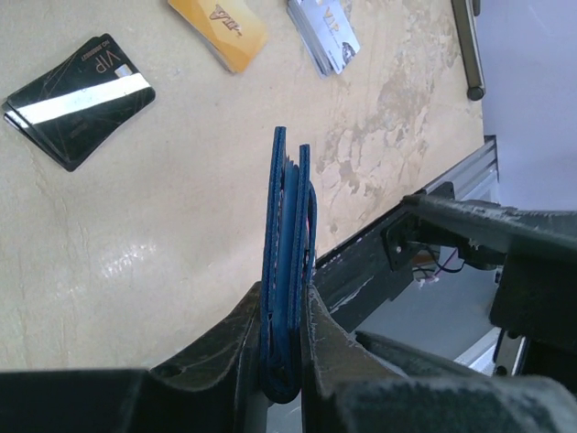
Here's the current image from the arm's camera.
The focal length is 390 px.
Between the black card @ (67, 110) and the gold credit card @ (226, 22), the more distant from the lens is the gold credit card.
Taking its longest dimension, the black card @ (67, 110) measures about 4 in.
